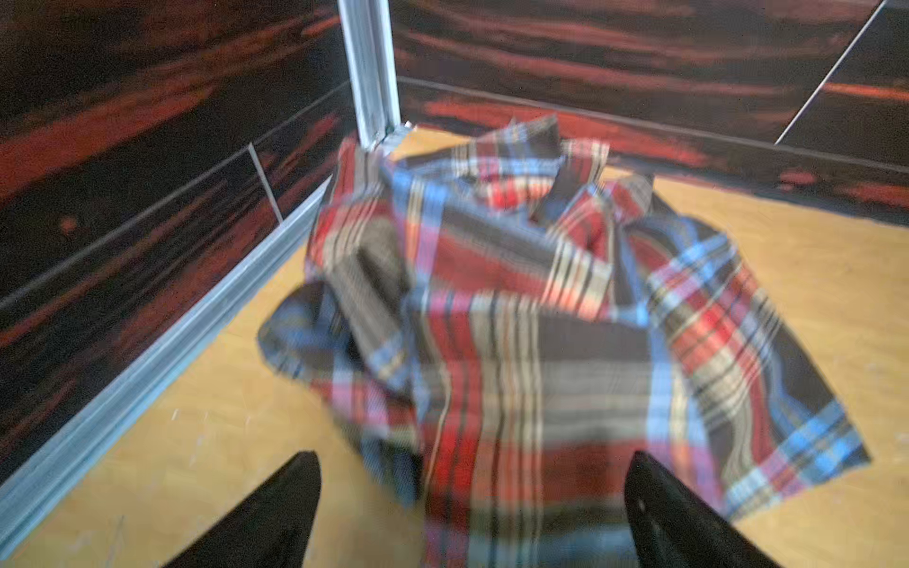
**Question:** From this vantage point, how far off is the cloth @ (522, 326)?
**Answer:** 10.4 cm

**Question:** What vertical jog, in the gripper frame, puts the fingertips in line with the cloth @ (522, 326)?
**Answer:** Up 2.9 cm

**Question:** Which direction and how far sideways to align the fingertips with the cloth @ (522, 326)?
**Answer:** Right 2.2 cm

